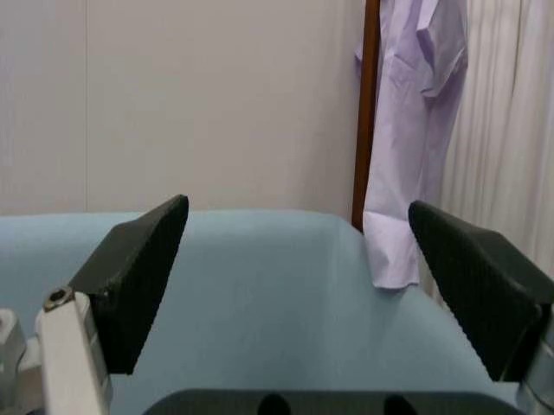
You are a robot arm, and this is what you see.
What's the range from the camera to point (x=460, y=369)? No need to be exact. 50 cm
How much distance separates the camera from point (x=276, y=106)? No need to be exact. 77 cm
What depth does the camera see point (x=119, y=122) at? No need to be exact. 57 cm
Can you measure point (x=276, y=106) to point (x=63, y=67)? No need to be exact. 47 cm
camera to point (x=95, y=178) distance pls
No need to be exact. 56 cm
